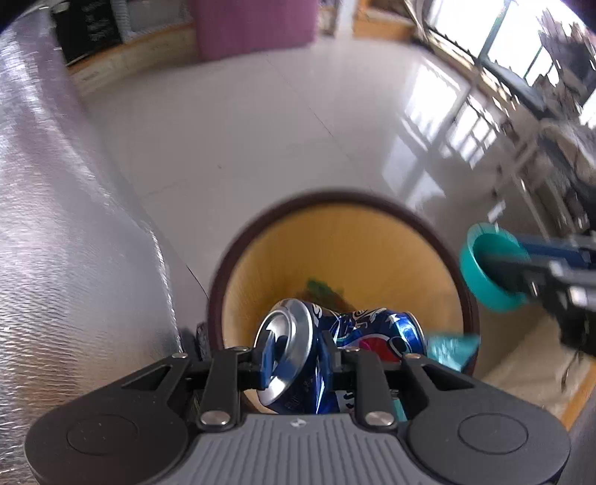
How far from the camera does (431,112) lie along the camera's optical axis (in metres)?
1.199

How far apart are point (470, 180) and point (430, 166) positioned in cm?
21.2

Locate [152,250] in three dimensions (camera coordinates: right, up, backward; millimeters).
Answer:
(-217, 31, -372)

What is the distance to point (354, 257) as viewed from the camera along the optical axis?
1.172ft

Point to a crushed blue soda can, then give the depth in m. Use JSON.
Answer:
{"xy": [344, 327], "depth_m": 0.149}

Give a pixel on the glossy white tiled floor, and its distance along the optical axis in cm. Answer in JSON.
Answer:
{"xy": [261, 123], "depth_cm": 102.8}

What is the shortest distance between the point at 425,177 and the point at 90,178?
1.100 meters

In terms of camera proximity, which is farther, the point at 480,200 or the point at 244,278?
the point at 480,200

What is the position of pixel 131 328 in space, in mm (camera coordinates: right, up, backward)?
(-168, -57, -239)

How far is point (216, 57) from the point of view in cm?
120.9

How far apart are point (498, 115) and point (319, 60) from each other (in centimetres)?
128.8

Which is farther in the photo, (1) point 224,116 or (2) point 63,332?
(1) point 224,116

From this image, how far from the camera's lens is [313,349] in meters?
0.120

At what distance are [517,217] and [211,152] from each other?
53.62 inches

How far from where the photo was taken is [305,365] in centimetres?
11.7

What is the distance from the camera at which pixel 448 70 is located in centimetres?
152.0

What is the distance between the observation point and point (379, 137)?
3.463ft

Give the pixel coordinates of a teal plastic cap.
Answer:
(478, 285)

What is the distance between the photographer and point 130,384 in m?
0.069

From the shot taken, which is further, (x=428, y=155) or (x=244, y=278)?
(x=428, y=155)

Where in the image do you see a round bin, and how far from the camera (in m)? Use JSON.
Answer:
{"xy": [376, 239], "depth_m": 0.312}
